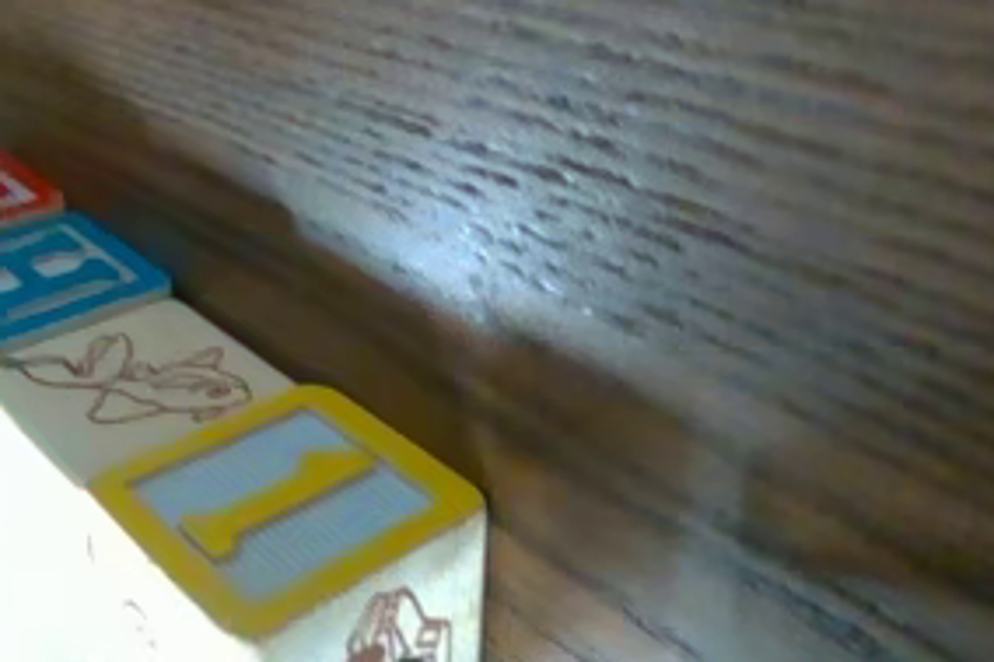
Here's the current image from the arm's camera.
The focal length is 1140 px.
How wide do my fingers need to spread to hold the yellow-marked end block @ [295, 495]? Report lengths in centimetres.
Around 2.9 cm.
Which is closer: the yellow-marked end block @ [295, 495], the blue-faced block @ [40, 274]?
The yellow-marked end block.
